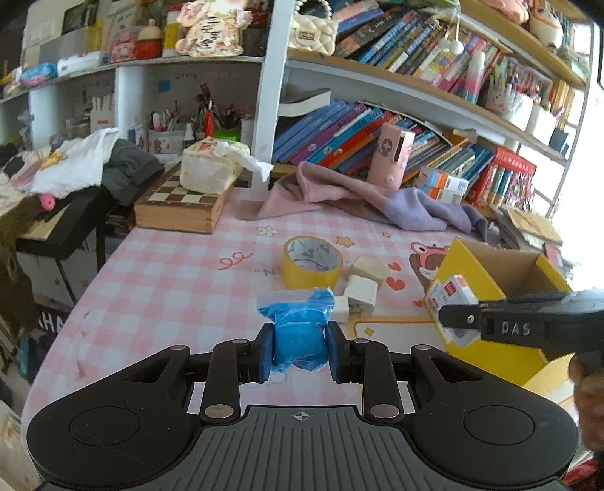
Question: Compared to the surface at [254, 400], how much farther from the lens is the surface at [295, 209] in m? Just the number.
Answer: 0.310

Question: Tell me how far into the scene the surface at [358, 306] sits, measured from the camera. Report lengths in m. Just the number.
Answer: 0.357

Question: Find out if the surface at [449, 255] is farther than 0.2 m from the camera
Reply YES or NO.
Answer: YES

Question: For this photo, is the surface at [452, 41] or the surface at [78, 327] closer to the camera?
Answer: surface at [78, 327]

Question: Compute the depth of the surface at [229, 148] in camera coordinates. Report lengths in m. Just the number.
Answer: 0.430

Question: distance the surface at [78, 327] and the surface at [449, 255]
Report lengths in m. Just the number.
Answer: 0.502

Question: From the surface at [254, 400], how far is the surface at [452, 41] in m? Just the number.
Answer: 0.754

